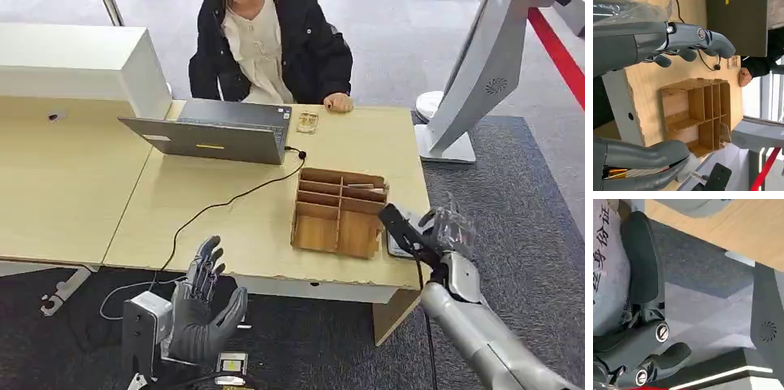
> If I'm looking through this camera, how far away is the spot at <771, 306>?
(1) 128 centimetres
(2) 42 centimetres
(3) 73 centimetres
1
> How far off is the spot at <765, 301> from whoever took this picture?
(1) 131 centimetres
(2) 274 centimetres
1
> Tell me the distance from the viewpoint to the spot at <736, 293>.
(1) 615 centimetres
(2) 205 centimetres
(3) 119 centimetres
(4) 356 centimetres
2
